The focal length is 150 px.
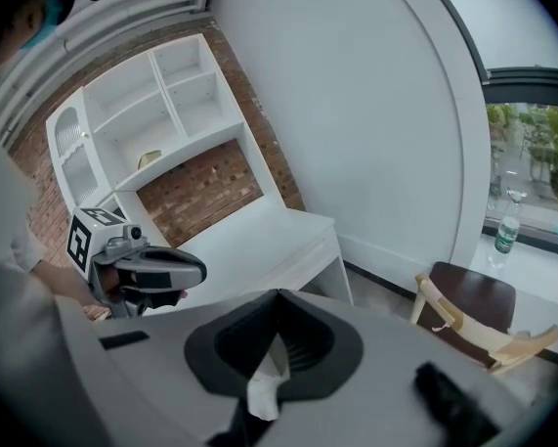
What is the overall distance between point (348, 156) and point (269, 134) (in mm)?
653

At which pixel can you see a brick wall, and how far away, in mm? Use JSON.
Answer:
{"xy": [202, 188], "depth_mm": 911}

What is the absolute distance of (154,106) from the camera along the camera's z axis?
0.504m

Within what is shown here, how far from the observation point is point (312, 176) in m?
0.986

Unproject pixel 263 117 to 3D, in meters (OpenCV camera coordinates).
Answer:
(-0.118, -0.807, 0.973)

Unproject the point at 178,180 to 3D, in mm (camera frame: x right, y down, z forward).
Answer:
(-657, -275, 827)

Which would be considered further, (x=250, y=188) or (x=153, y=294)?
(x=250, y=188)

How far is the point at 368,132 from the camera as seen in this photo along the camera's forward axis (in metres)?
0.507

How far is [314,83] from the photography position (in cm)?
54.6

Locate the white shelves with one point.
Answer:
[150,115]

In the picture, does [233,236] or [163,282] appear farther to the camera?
[233,236]

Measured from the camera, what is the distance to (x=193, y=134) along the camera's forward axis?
0.740 meters

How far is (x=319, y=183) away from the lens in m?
0.968

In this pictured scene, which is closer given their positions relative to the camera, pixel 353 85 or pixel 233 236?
pixel 353 85

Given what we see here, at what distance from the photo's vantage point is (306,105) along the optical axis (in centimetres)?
66.8

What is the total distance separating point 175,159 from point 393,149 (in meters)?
1.023

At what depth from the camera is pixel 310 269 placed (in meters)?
0.517

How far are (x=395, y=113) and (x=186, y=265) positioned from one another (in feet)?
2.403

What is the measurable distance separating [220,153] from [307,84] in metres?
0.690
